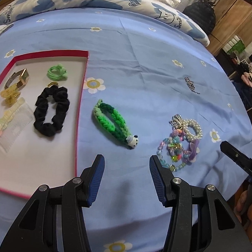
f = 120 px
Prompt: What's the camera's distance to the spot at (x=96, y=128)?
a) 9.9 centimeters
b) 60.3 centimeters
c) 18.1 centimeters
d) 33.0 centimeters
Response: c) 18.1 centimeters

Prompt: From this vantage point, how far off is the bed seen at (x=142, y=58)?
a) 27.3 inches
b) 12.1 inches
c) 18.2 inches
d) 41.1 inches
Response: b) 12.1 inches

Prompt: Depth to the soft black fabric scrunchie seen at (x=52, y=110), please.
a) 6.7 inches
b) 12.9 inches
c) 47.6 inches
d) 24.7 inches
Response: a) 6.7 inches

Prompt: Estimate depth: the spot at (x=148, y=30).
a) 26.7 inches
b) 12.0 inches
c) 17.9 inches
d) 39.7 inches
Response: c) 17.9 inches

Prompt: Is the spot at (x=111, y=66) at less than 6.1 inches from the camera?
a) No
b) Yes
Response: a) No

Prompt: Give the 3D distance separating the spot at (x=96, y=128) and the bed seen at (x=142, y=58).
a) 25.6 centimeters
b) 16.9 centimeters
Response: a) 25.6 centimeters

